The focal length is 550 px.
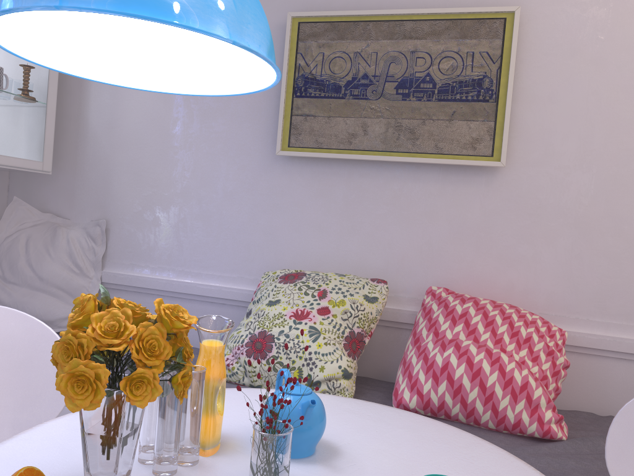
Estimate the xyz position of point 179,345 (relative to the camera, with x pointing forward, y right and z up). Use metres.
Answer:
(0.92, -0.23, -0.18)

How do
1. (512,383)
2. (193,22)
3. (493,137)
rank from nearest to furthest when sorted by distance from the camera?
(193,22), (512,383), (493,137)

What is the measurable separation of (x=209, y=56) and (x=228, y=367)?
1.16m

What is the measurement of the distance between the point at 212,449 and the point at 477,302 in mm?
1251

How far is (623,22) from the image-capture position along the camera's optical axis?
2.11 m

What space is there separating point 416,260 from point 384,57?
0.86 metres

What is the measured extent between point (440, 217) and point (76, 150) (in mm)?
1865

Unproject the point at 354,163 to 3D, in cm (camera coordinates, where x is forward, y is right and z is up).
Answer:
(241, 16, 33)

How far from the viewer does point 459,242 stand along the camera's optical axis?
7.50 ft

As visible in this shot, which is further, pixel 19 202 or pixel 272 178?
pixel 19 202

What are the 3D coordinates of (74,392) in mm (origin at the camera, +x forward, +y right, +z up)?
(807, -356, -226)

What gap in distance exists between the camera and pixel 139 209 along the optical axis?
8.92 ft

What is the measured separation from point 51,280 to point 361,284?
4.99 feet

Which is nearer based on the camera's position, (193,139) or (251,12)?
(251,12)

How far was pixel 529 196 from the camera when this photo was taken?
2207mm

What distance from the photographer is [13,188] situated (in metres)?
2.94

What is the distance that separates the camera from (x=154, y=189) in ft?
8.84

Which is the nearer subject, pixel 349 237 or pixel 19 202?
pixel 349 237

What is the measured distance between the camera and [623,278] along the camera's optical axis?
2.11 m

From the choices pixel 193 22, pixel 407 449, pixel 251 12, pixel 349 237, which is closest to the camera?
pixel 193 22

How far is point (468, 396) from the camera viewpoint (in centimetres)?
179

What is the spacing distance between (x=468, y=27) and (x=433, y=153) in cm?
52

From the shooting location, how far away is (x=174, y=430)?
101 cm
